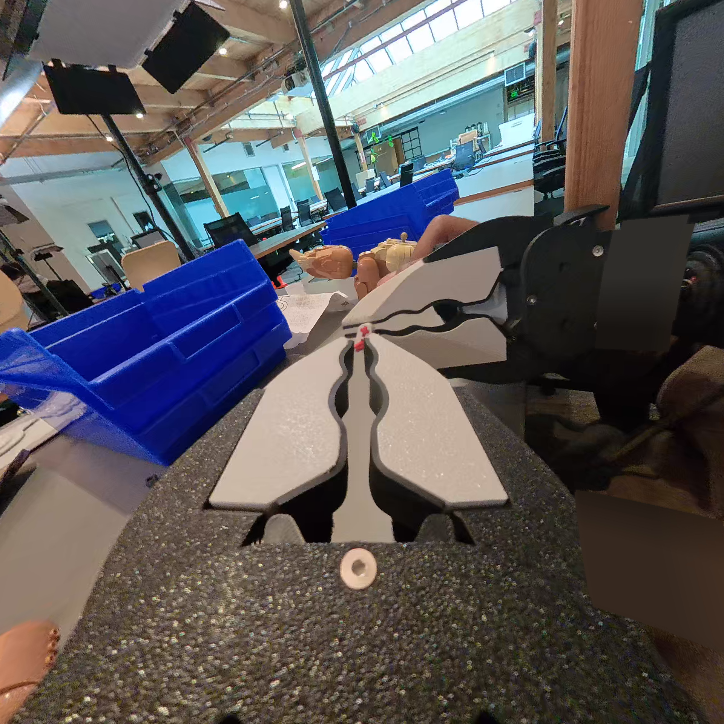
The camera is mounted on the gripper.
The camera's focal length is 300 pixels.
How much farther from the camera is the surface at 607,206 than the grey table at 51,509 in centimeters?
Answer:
94.9
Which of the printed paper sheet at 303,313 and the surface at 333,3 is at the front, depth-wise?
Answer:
printed paper sheet at 303,313
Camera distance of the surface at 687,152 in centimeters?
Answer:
51.8
